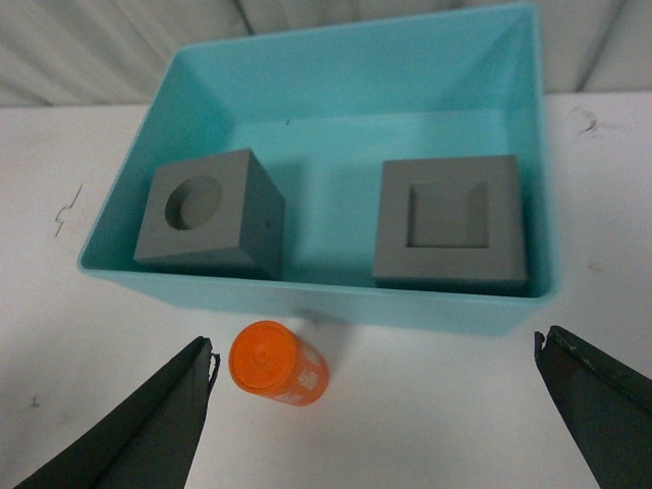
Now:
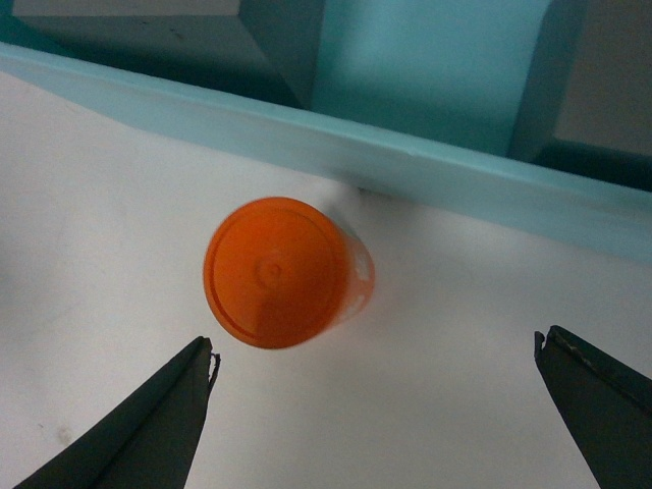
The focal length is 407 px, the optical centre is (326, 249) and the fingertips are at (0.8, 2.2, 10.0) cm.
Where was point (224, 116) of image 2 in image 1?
[234, 288]
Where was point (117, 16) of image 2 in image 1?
[183, 253]
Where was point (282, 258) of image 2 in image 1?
[266, 348]
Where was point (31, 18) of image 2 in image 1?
[141, 259]
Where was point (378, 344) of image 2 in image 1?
[334, 415]
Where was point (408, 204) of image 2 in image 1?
[342, 325]
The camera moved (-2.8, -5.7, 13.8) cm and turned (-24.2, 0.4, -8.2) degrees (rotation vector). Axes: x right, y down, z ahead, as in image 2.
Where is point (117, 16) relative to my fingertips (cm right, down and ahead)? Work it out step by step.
In image 1: (183, 253)
Lens distortion: small
Corrected for the turn = (183, 253) rotated by (24.2, -0.4, 8.2) degrees = (179, 47)
Shift in x = 179 − 117 = 62 px
Pixels from centre = 179 − 326 = -147 px
Depth = (focal length × move right − pixels from centre × move ahead) ÷ shift = (407 × (-2.8) − (-147) × 13.8) ÷ 62 = (-1139.6 − (-2028.6)) ÷ 62 = 889 ÷ 62 = 14.3 cm
Right of the camera = (x − centre x) × depth ÷ focal length = (117 − 326) × 14.3 ÷ 407 = -7.3 cm
Down from the camera = (y − centre y) × depth ÷ focal length = (16 − 249) × 14.3 ÷ 407 = -8.2 cm
Offset = (right, down, depth) − fingertips = (-7.3, -8.2, 14.3) − (0.8, 2.2, 10.0) = (-8.1, -10.4, 4.3) cm
Between the fingers? no
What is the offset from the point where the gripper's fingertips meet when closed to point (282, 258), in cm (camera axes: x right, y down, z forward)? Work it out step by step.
In image 1: (266, 348)
Lens distortion: small
Corrected for the turn = (266, 348) rotated by (24.2, -0.4, 8.2) degrees = (262, 164)
Shift in y = 164 − 258 = -94 px
Pixels from centre = 164 − 249 = -85 px
Depth = (focal length × move down − pixels from centre × move ahead) ÷ shift = (407 × (-5.7) − (-85) × 13.8) ÷ (-94) = (-2319.9 − (-1173)) ÷ (-94) = -1146.9 ÷ (-94) = 12.2 cm
Right of the camera = (x − centre x) × depth ÷ focal length = (282 − 326) × 12.2 ÷ 407 = -1.3 cm
Down from the camera = (y − centre y) × depth ÷ focal length = (258 − 249) × 12.2 ÷ 407 = 0.3 cm
Offset = (right, down, depth) − fingertips = (-1.3, 0.3, 12.2) − (0.8, 2.2, 10.0) = (-2.1, -1.9, 2.2) cm
Between the fingers? no
